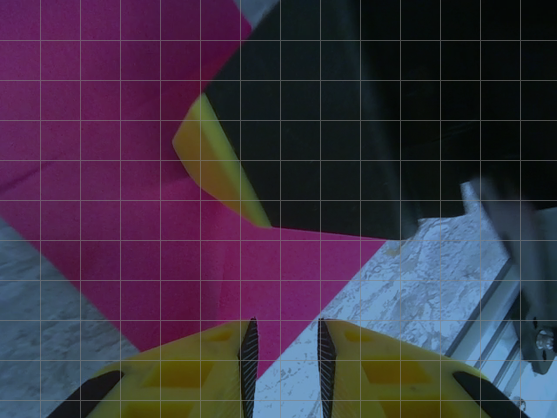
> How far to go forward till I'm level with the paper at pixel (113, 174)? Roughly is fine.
25 mm
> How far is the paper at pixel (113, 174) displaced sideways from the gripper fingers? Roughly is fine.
left 51 mm
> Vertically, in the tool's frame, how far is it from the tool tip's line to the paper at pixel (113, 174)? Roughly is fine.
up 38 mm
